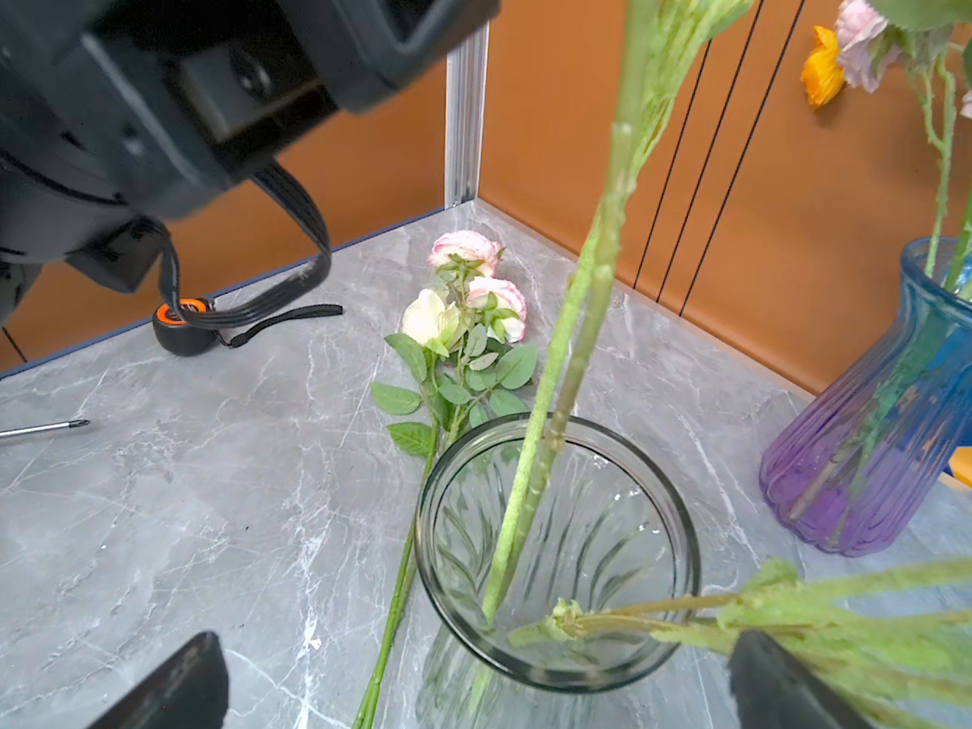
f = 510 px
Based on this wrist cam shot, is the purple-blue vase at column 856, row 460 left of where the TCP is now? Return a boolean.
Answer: false
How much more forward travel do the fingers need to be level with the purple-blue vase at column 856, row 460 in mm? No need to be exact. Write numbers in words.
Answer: two hundred forty-three millimetres
